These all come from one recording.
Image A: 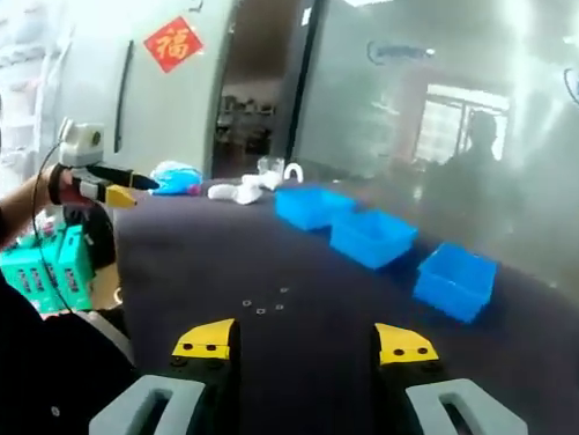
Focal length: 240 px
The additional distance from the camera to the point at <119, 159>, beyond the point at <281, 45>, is 0.29 m.
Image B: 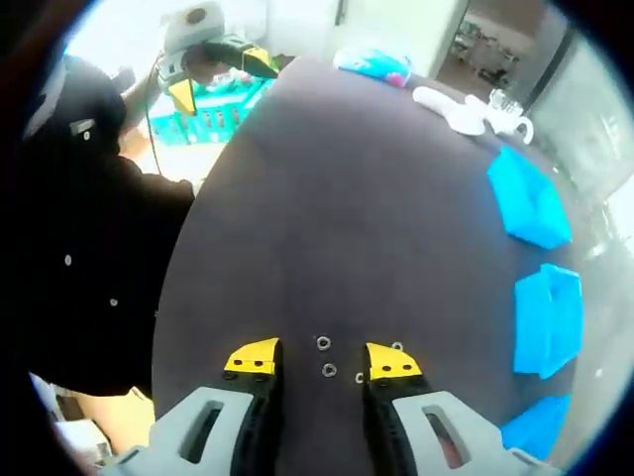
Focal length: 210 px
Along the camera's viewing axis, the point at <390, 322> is 0.15 m out.
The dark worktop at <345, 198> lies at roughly 0.19 m from the camera.
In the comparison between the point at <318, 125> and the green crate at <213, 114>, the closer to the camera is the point at <318, 125>.
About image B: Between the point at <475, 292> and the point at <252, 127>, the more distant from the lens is the point at <252, 127>.
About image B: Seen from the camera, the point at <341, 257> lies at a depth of 0.17 m.
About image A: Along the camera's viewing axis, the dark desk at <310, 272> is 0.36 m out.
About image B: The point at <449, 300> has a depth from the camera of 0.16 m.
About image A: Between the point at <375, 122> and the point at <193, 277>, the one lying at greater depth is the point at <375, 122>.
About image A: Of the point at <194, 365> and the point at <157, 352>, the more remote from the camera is the point at <157, 352>.
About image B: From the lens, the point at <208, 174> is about 0.18 m away.
